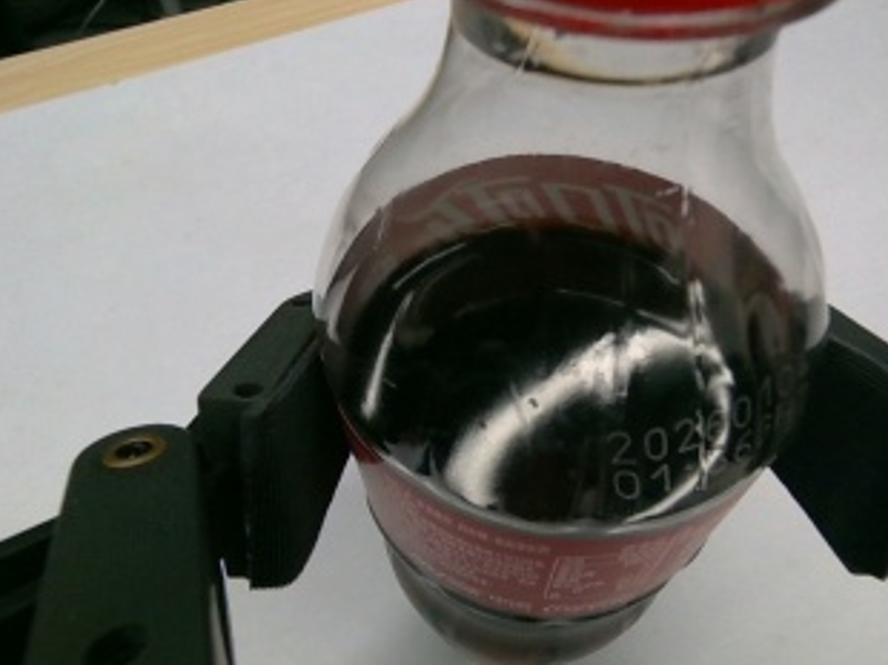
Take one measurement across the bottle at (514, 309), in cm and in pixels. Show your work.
True size ≈ 6.6 cm
Endpoints: (319, 298), (823, 328)
Size in pixels = √((823 − 319)² + (328 − 298)²) = 505 px
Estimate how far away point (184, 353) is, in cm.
23.1
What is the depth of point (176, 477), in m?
0.07
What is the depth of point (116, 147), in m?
0.30
